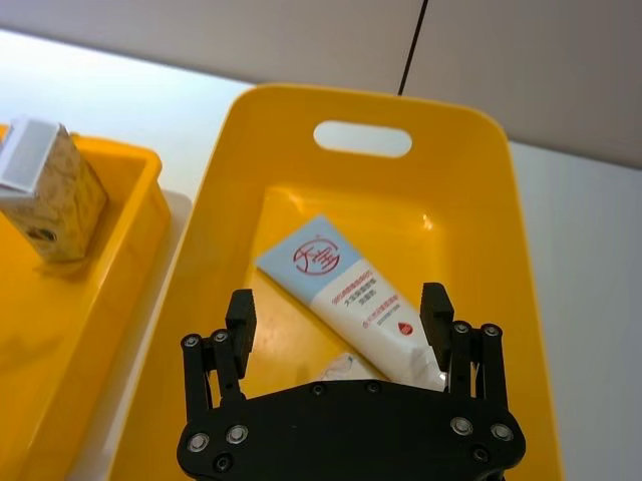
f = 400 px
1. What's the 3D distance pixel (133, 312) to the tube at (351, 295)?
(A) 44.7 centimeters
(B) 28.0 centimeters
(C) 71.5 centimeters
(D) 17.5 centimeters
D
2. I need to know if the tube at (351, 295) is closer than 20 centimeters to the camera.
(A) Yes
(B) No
B
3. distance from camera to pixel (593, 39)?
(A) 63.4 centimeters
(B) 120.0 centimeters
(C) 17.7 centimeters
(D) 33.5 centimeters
D
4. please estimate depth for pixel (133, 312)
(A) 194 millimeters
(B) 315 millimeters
B
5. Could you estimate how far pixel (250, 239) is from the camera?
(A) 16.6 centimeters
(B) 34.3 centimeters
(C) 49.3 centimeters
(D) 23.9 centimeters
B
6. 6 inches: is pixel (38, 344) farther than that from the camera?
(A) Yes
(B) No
A
